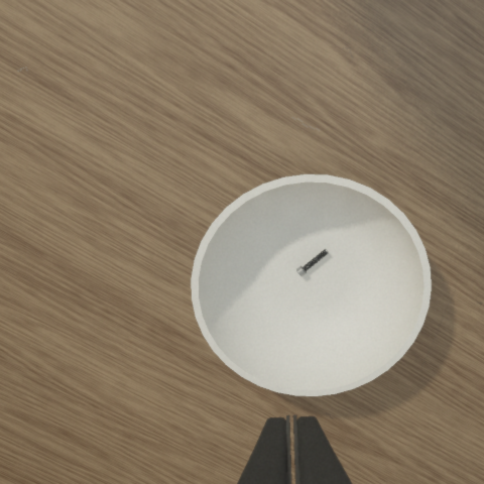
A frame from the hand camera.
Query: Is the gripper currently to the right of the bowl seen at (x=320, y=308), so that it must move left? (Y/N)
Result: N.
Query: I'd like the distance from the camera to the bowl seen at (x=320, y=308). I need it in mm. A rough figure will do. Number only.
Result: 258
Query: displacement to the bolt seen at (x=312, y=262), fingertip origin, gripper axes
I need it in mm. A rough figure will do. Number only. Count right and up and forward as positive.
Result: 11, 5, 117
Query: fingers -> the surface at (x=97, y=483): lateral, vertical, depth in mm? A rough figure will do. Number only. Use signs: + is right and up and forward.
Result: -103, -125, 130
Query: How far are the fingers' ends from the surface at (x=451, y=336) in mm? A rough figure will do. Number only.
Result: 152
